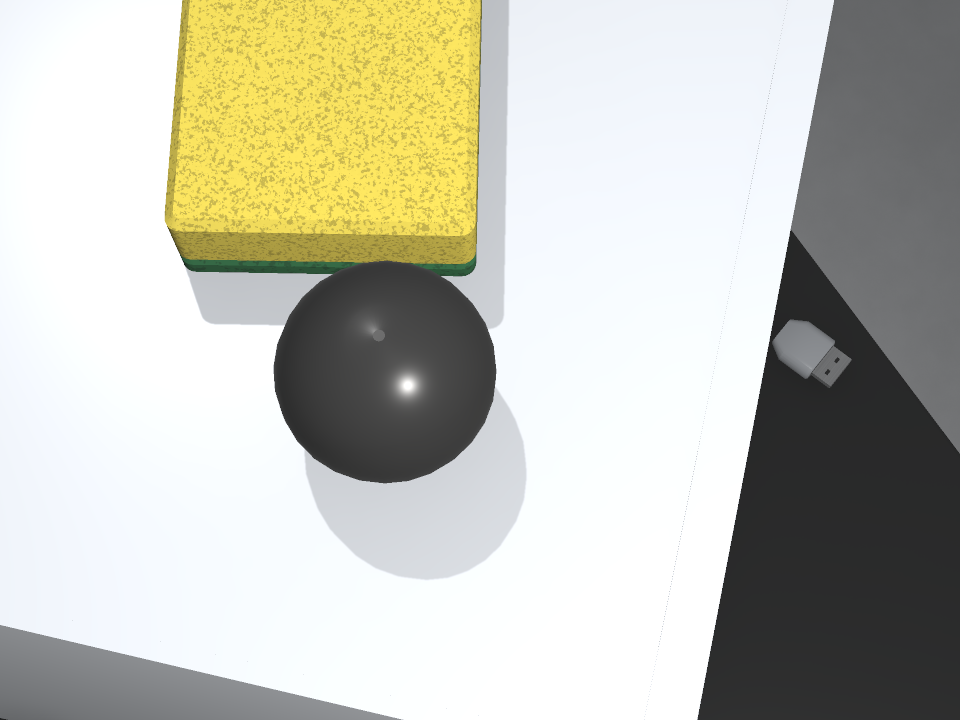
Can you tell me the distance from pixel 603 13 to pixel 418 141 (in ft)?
0.208

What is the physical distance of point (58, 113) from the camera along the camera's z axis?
1.248ft

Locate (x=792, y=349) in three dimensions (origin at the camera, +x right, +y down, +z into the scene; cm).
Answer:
(12.0, -0.4, 67.5)

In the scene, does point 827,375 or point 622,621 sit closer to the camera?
point 622,621

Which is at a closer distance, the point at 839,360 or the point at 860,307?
the point at 839,360

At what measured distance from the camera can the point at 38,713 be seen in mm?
569

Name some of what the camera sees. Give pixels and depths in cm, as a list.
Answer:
- plug (810, 352): 67.5 cm

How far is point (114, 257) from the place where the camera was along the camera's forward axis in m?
0.370

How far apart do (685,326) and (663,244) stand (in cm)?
1.9

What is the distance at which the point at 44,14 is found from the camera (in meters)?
0.388

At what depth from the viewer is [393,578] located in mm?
348

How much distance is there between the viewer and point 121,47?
385 mm

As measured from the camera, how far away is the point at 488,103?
0.381m

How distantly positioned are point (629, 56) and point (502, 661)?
5.31 inches

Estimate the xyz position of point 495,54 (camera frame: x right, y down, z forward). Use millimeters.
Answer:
(3, -67, 384)

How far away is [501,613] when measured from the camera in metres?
0.346

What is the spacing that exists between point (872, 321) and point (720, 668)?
746mm
